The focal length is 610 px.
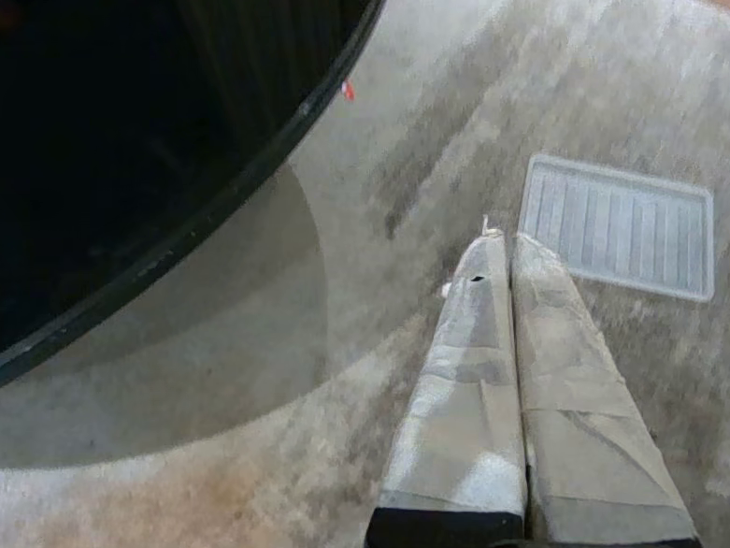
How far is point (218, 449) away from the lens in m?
0.702

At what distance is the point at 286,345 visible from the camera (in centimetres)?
75.4

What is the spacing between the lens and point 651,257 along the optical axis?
78.4cm

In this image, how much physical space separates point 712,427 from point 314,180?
611 mm

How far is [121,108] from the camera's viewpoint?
0.360 metres

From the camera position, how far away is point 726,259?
77.8 cm

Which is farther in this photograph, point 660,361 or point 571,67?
point 571,67

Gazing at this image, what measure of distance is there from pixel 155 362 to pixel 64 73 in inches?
17.53

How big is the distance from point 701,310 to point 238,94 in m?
0.662

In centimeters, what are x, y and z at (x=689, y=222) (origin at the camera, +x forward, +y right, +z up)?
(80.7, 46.2, 7.4)

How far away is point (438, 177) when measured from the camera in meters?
0.862

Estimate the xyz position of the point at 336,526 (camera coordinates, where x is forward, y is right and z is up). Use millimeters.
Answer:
(656, -28, -272)

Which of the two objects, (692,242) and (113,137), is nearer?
(113,137)

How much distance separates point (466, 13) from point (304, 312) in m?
0.605

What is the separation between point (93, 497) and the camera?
0.687 meters

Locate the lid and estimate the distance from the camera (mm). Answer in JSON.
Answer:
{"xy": [617, 227], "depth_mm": 808}

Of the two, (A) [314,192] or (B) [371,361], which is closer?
(B) [371,361]

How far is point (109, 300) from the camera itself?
304 millimetres
